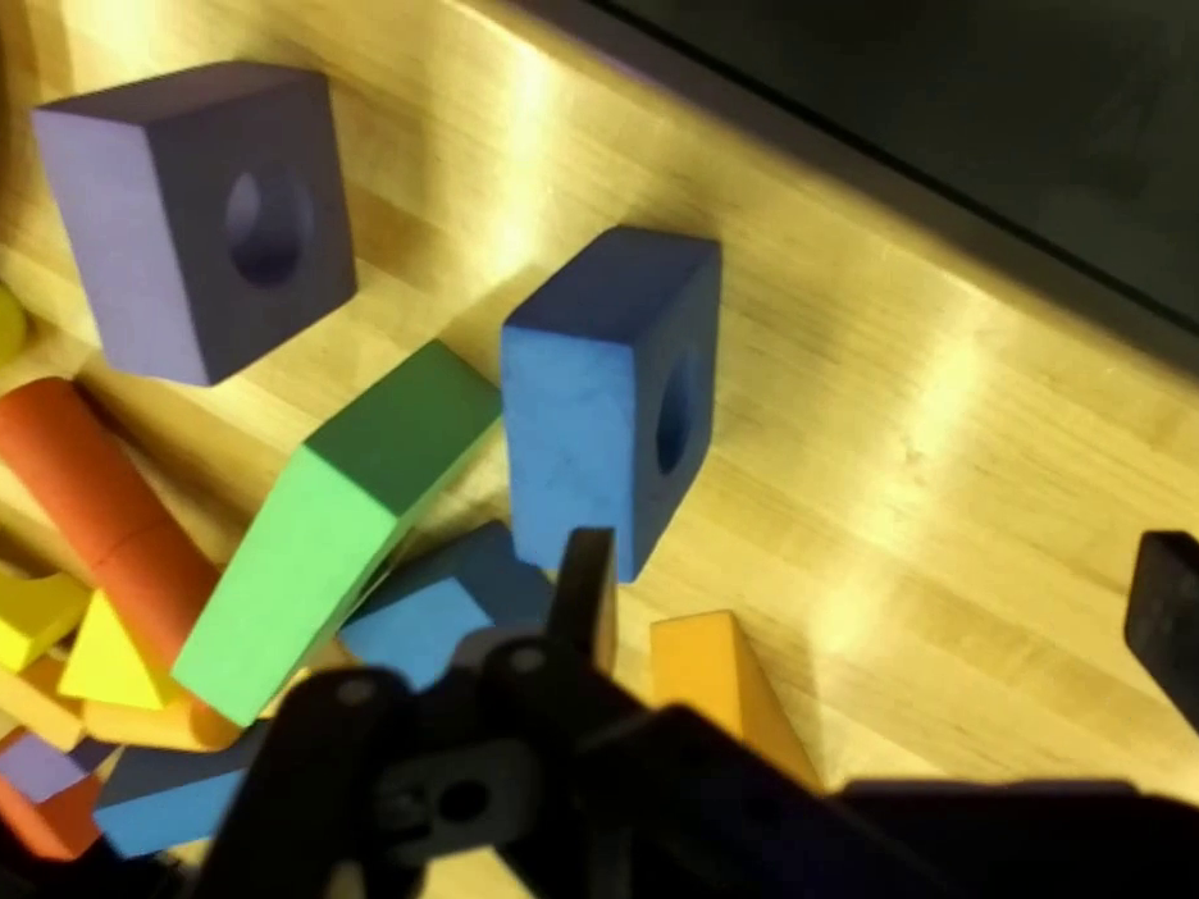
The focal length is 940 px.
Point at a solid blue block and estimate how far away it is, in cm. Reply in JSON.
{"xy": [168, 792], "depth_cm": 45.4}
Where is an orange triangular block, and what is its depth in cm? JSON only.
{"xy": [703, 661], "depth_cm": 35.7}
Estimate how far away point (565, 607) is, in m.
0.129
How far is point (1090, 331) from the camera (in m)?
0.266
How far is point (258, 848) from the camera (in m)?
0.084
